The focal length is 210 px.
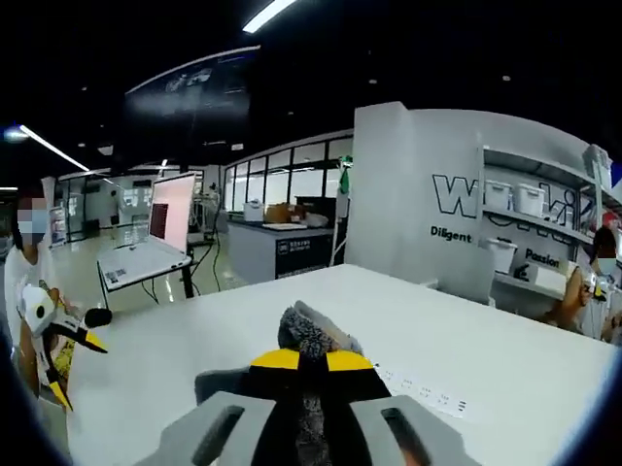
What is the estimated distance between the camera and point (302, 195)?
4.273 metres

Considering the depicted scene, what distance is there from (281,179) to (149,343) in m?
4.704

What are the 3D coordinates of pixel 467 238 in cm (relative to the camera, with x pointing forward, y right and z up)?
(199.4, 191.6, 12.2)

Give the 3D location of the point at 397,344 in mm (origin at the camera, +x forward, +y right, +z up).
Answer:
(418, 200, -228)

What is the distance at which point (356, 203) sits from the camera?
2.829 metres

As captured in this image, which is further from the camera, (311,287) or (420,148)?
(420,148)

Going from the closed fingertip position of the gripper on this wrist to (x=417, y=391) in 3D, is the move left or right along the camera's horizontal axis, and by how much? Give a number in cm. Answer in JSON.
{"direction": "right", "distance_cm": 17.9}

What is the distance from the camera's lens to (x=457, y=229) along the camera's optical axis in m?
2.086

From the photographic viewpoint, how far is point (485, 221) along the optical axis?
1854 millimetres

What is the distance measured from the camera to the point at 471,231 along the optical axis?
77.27 inches

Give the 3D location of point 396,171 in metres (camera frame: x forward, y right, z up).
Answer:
(2.432, 1.111, 1.026)

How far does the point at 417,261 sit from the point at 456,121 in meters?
2.006

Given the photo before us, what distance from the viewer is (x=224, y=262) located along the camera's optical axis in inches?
133.82

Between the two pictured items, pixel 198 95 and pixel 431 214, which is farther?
pixel 431 214

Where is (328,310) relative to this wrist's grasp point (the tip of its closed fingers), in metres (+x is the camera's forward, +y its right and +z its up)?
(0.451, 0.033, -0.127)

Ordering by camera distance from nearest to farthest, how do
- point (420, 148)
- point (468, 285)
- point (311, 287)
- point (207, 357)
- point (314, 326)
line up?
point (314, 326) → point (207, 357) → point (311, 287) → point (468, 285) → point (420, 148)

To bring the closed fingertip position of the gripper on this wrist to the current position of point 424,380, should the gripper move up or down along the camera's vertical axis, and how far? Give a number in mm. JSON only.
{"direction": "down", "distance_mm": 202}

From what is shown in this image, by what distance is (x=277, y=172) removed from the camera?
4.675 meters

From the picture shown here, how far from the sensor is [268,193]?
4.938 m

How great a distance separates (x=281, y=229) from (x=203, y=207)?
12.049ft

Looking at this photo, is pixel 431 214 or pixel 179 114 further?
pixel 431 214

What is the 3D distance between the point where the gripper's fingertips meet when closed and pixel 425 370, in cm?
35.3

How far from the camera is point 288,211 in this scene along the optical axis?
2912 millimetres

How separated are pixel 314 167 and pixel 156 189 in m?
3.764

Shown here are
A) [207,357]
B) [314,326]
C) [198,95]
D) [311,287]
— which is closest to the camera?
[314,326]

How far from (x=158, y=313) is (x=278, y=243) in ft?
5.900

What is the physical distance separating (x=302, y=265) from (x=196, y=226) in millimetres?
3487
